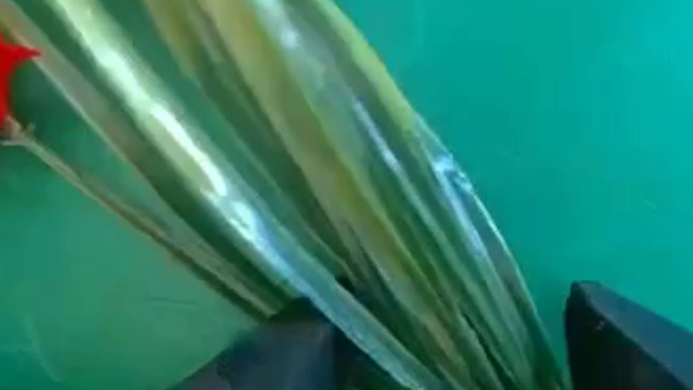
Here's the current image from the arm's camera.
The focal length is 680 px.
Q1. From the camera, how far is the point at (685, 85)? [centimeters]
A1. 11.1 centimeters

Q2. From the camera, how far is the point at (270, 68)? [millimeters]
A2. 101 millimeters

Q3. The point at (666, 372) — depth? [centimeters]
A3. 7.0 centimeters

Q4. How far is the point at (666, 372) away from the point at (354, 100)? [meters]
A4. 0.056 meters

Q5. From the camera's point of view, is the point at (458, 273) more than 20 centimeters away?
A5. no

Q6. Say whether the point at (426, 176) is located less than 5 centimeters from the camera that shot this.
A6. no

